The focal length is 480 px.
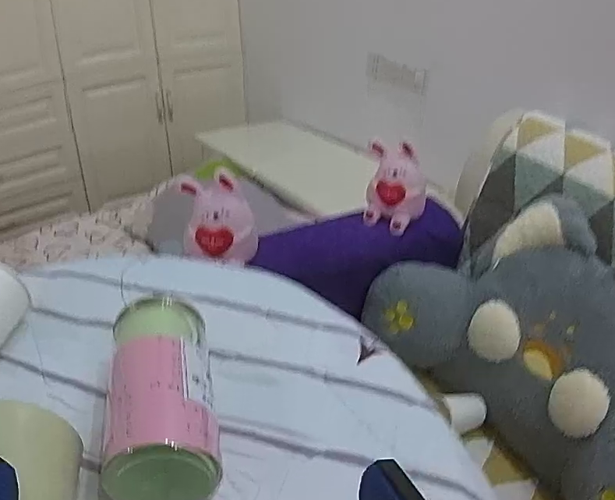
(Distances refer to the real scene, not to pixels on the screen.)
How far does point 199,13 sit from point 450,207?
1.469 meters

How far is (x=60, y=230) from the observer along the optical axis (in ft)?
4.768

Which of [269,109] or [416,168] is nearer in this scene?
[416,168]

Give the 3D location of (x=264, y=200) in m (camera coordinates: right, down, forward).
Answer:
(-0.111, -0.131, 1.285)

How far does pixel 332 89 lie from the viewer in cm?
162.6

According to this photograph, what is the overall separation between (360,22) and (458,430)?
1215 mm

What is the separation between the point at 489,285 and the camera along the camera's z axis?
30.12 inches

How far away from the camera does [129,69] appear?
5.936 ft

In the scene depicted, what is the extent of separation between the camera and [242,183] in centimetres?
137.4

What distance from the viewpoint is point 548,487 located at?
24.40 inches

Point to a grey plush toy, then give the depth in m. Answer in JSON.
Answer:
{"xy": [561, 380], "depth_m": 0.611}

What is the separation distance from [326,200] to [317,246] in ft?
1.461

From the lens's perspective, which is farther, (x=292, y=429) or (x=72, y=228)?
(x=72, y=228)

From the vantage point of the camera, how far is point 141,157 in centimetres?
199.0

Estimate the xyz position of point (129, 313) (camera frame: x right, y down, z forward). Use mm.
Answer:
(-123, 43, 313)

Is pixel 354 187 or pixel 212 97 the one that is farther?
pixel 212 97

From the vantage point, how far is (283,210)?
124.4 centimetres

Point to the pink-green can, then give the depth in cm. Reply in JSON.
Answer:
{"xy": [164, 407], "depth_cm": 23.7}

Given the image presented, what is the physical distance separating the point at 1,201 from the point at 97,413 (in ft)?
5.897
